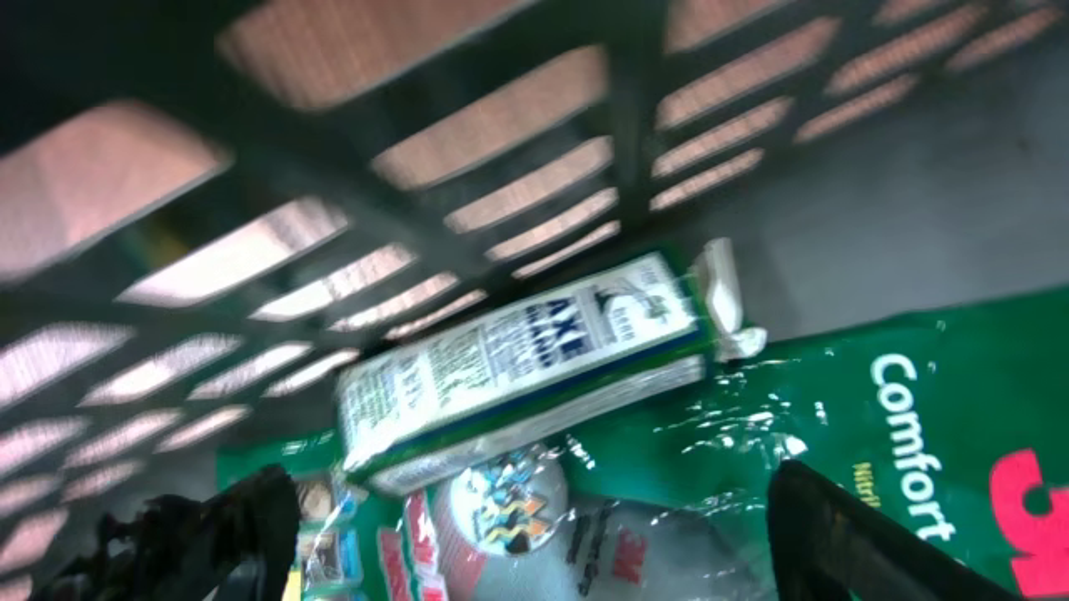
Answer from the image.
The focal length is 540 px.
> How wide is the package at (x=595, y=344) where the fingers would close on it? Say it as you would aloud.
three centimetres
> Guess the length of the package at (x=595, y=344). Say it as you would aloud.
nine centimetres
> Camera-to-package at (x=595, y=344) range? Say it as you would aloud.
twelve centimetres
